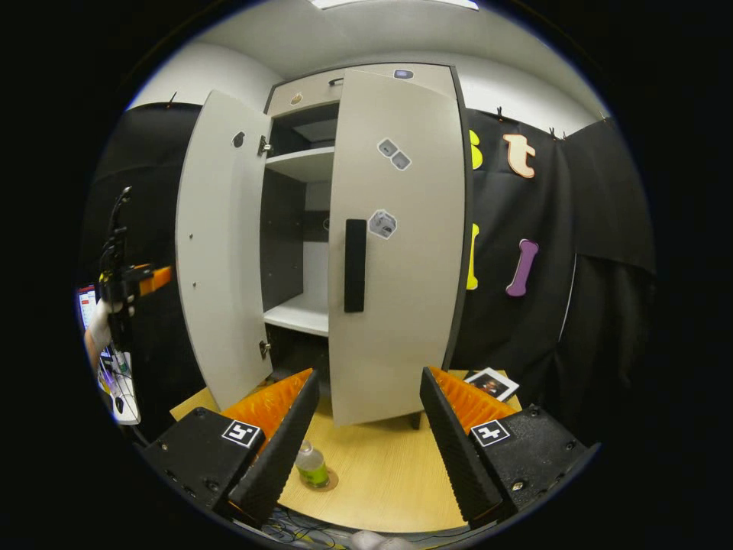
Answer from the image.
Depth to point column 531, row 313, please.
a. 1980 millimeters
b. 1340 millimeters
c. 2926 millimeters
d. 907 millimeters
d
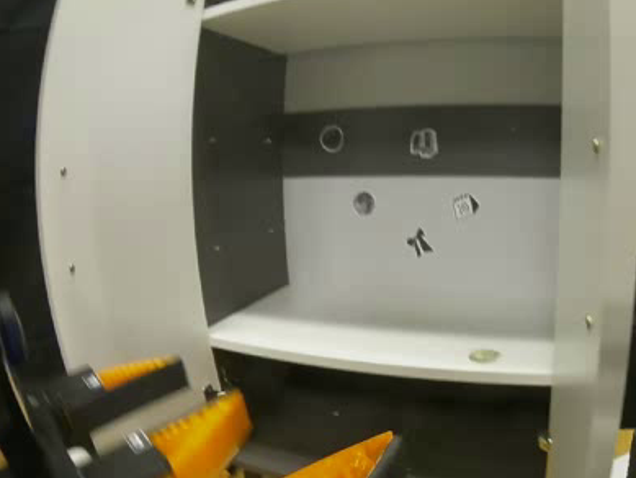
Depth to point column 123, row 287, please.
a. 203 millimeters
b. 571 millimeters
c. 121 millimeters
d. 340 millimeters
b
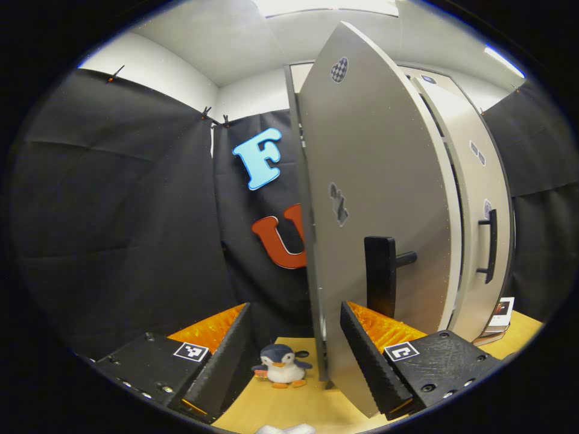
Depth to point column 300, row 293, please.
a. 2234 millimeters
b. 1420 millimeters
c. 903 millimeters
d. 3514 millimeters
c
